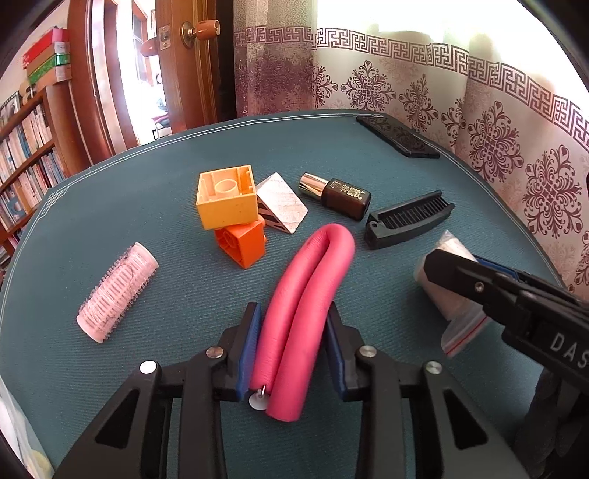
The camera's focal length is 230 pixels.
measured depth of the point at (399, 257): 6 inches
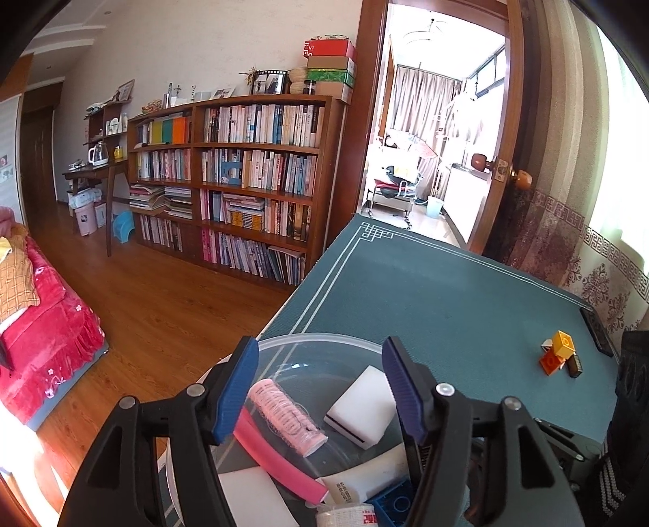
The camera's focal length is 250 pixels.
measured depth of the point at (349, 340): 9 inches
